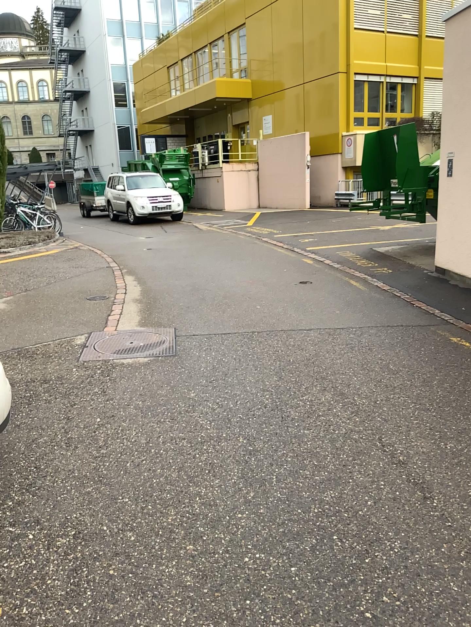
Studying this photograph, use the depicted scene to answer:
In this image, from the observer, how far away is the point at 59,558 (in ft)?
7.16

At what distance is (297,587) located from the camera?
2.01 meters

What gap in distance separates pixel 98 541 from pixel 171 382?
1.74 metres

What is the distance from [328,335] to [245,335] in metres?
0.78

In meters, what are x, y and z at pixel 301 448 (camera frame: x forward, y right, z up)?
(3.01, 0.39, -0.82)

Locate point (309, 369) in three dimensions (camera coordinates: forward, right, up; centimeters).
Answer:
(414, 59, -50)

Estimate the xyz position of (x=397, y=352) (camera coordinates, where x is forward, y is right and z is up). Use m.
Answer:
(4.53, 1.42, -0.40)

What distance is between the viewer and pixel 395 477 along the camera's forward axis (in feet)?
8.86

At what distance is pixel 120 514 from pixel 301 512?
2.80ft

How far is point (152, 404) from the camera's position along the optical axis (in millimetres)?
3596

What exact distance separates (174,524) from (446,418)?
1.91m

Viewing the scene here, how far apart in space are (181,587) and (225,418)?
1.41 metres

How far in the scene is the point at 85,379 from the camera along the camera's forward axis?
4027 millimetres

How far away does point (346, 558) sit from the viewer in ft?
7.05

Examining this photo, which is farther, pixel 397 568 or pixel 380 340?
pixel 380 340

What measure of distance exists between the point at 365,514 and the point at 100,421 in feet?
5.77

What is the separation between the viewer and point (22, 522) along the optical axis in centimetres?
241

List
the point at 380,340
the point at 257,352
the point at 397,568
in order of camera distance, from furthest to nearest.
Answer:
1. the point at 380,340
2. the point at 257,352
3. the point at 397,568

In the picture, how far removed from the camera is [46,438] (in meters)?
3.14

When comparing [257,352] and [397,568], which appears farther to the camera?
[257,352]

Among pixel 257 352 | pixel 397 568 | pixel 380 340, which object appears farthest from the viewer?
pixel 380 340

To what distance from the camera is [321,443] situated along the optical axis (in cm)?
306
